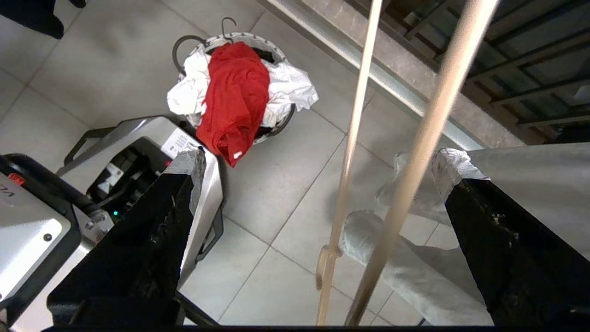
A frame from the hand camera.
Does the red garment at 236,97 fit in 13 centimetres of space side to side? no
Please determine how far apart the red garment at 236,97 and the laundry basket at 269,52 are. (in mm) approx. 219 millimetres
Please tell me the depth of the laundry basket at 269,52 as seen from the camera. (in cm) approx. 104.4 centimetres
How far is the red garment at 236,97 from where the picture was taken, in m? approx. 0.958 metres
